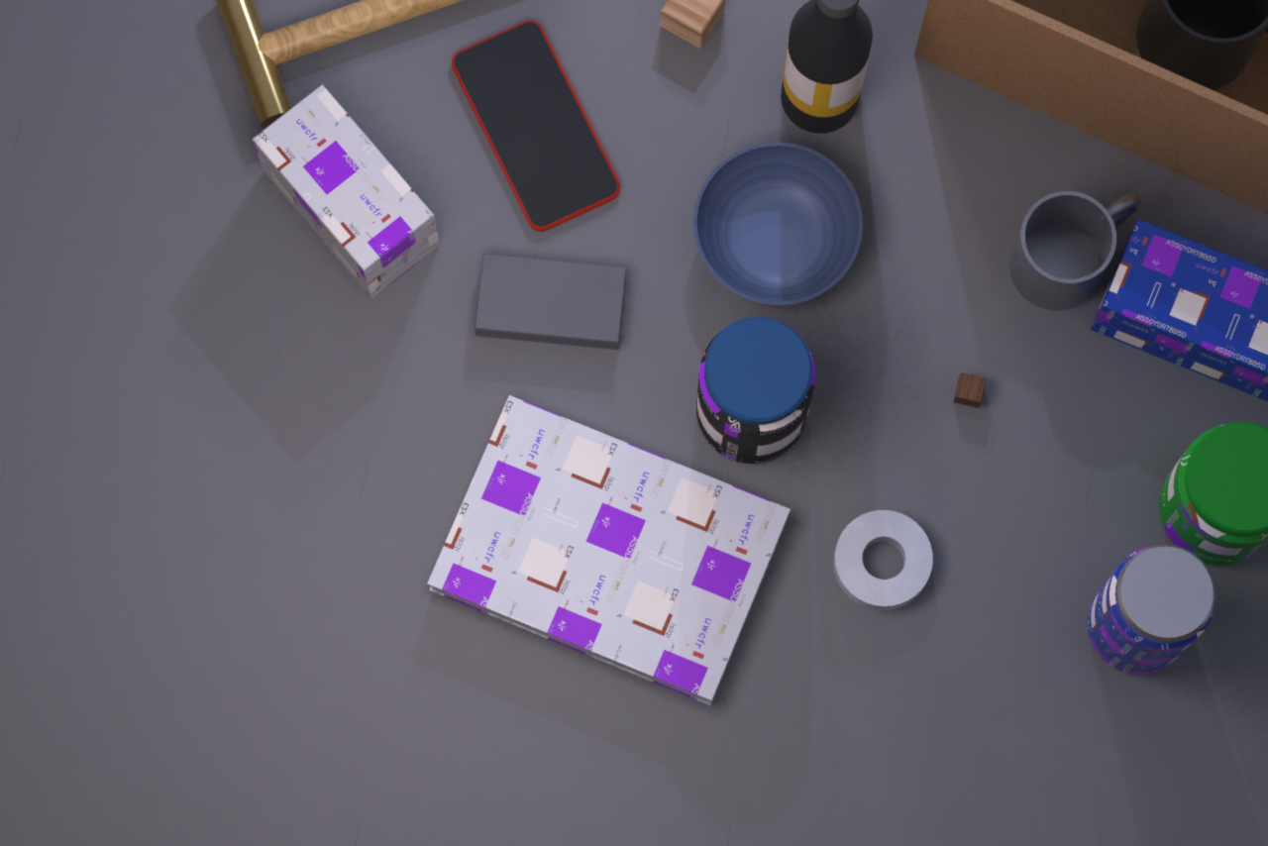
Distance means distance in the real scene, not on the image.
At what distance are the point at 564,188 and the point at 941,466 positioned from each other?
35.2cm

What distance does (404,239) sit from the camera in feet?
8.035

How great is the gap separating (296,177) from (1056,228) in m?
0.570

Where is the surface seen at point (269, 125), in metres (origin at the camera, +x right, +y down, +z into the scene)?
(-0.267, -0.218, 2.466)

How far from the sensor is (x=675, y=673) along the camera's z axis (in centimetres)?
242.8

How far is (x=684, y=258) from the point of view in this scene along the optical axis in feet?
8.292

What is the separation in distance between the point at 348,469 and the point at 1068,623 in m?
0.543

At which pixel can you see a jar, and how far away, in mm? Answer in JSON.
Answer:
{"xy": [1151, 608], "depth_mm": 2325}

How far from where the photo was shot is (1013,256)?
2496mm

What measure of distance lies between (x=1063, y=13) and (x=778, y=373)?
410 millimetres

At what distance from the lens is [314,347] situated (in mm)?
2511

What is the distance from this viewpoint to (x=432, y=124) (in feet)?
8.367

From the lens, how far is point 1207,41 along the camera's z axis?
8.021ft

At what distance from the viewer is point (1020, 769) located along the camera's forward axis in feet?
8.010

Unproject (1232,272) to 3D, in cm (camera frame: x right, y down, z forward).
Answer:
(43.7, -11.0, 245.5)
